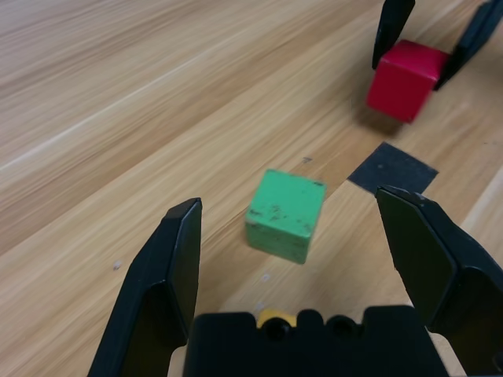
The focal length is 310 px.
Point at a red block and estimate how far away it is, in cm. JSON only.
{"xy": [407, 72], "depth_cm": 20.8}
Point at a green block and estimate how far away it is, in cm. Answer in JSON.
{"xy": [285, 207], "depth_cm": 17.4}
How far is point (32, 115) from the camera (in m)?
0.285
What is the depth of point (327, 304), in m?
0.182
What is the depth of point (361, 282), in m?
0.191
